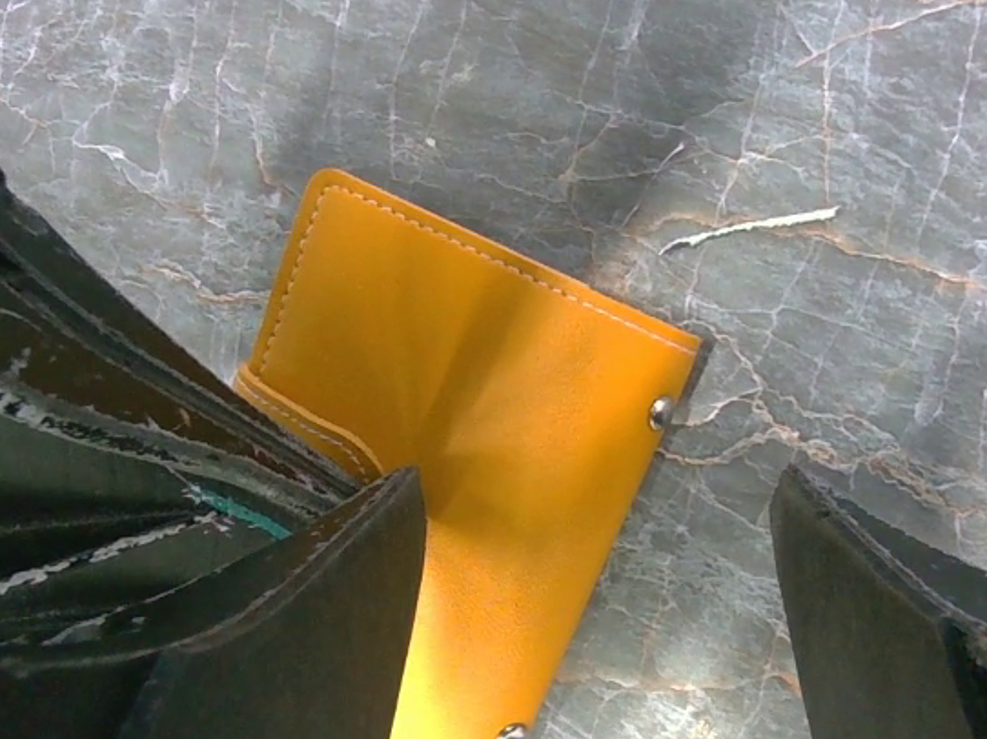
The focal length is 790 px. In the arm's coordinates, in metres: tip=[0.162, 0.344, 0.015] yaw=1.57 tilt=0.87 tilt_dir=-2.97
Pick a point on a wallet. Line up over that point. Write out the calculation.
Wallet: pixel (447, 361)
Where the gripper would land: (597, 480)
Error right in the picture: about -0.028 m
Error up in the picture: about 0.023 m
Picture right, in the arm's axes = (cos(yaw), sin(yaw)) = (cos(1.57), sin(1.57)) = (0.001, 1.000)
Picture up, in the arm's axes = (-sin(yaw), cos(yaw)) = (-1.000, 0.001)
Move = error right * picture right + error up * picture up = -0.028 * (0.001, 1.000) + 0.023 * (-1.000, 0.001) = (-0.023, -0.028) m
Target = tip + move = (0.162, 0.344) + (-0.023, -0.028) = (0.139, 0.316) m
Distance to move = sqrt((-0.023)^2 + (-0.028)^2) = 0.036 m
Lined up already (within 0.02 m)? 0.036 >= 0.02, so no
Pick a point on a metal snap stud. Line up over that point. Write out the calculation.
Metal snap stud: pixel (516, 730)
Where the gripper would land: (597, 480)
Error right in the picture: about -0.019 m
Error up in the picture: about -0.053 m
Picture right, in the arm's axes = (cos(yaw), sin(yaw)) = (cos(1.57), sin(1.57)) = (0.001, 1.000)
Picture up, in the arm's axes = (-sin(yaw), cos(yaw)) = (-1.000, 0.001)
Move = error right * picture right + error up * picture up = -0.019 * (0.001, 1.000) + (-0.053) * (-1.000, 0.001) = (0.053, -0.019) m
Target = tip + move = (0.162, 0.344) + (0.053, -0.019) = (0.215, 0.325) m
Distance to move = sqrt(0.053^2 + (-0.019)^2) = 0.056 m
Lined up already (within 0.02 m)? 0.056 >= 0.02, so no
